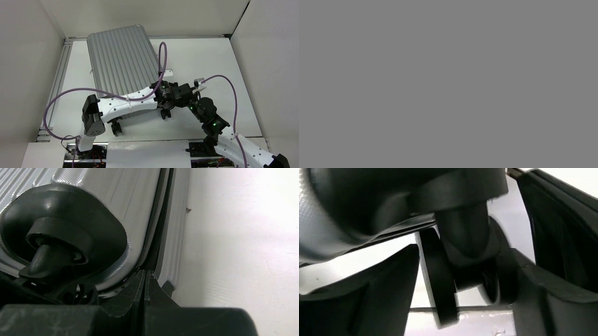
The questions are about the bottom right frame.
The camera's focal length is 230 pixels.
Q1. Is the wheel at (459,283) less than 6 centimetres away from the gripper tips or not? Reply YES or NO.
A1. YES.

